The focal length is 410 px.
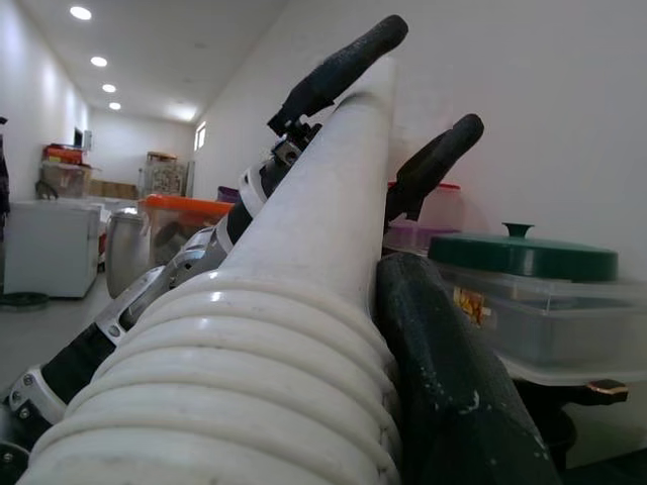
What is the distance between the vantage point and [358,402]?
65mm

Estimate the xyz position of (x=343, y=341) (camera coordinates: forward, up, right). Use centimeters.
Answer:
(6.7, -1.7, 0.3)

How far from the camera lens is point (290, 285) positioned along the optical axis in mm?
69

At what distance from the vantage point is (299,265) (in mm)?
75

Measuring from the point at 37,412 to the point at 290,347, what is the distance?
10.66 inches

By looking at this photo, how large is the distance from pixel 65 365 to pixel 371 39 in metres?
0.267

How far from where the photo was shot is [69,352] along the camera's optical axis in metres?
0.264

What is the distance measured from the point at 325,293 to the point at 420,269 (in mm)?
20

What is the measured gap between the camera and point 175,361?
0.061m

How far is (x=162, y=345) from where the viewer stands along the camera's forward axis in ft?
0.214

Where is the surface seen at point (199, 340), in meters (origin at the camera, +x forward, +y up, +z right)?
(0.065, -0.016, -0.020)

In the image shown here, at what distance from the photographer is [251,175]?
0.244 meters

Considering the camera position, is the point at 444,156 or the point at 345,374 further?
the point at 444,156

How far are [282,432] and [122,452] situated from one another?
0.021 meters

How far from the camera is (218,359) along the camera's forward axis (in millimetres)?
62

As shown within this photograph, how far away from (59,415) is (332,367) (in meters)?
0.266

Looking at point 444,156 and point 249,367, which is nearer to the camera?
point 249,367

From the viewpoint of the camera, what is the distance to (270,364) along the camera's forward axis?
63 millimetres

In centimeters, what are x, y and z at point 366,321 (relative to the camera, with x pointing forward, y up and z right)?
(6.8, -1.4, 0.7)

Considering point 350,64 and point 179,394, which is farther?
point 350,64

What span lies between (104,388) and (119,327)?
0.238 metres
